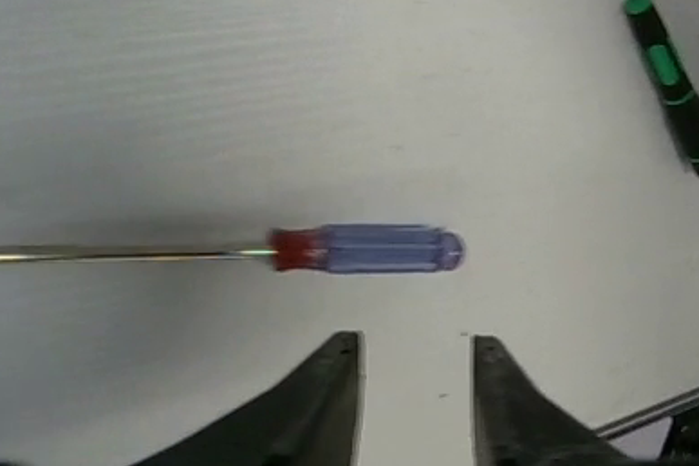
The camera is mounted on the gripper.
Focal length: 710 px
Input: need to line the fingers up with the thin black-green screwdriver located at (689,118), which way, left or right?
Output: Right
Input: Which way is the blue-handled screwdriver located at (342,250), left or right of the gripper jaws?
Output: Left
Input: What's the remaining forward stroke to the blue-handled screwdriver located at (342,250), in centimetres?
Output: Around 8.6 cm
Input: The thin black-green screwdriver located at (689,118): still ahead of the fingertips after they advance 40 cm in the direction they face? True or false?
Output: False
